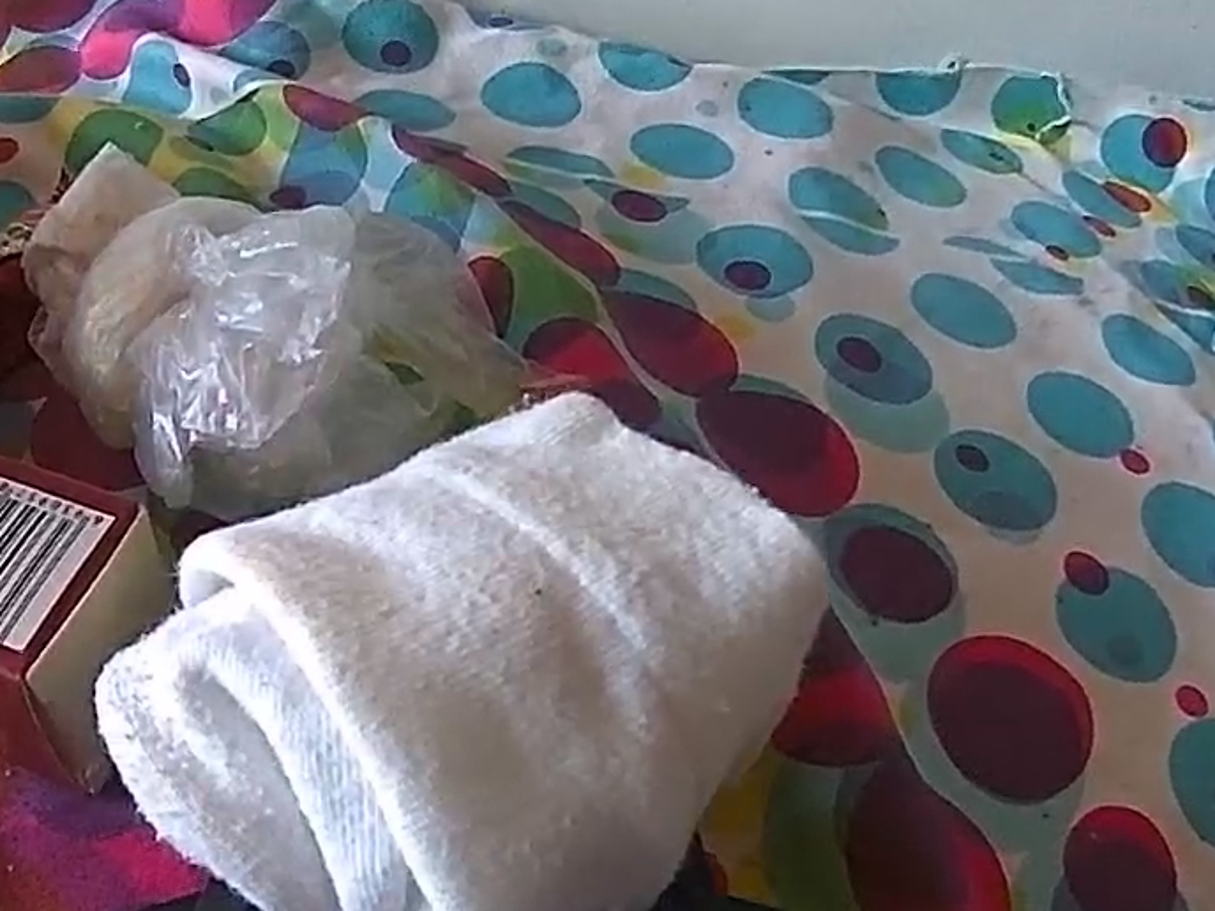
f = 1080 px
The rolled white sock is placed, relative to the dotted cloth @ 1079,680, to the left in this shot.
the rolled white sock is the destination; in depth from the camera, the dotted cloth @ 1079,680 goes closer
